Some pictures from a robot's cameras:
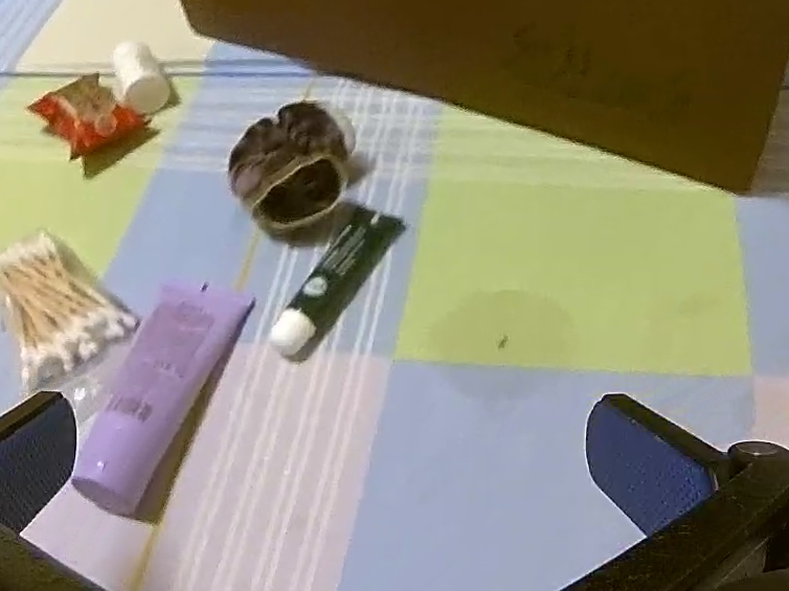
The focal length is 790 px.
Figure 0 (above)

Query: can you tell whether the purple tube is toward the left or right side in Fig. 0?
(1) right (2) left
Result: 2
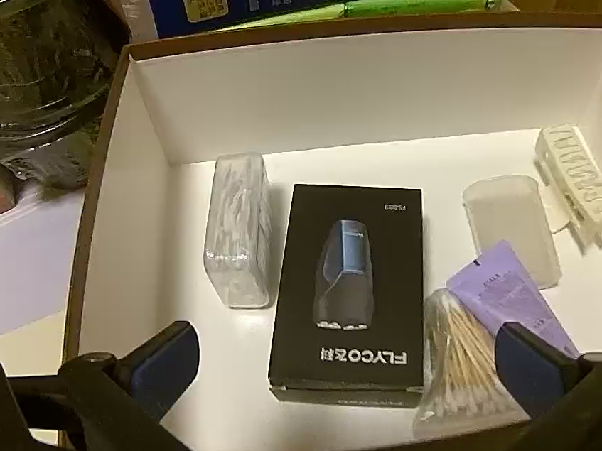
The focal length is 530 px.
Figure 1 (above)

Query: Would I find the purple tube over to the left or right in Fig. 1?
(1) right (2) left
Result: 1
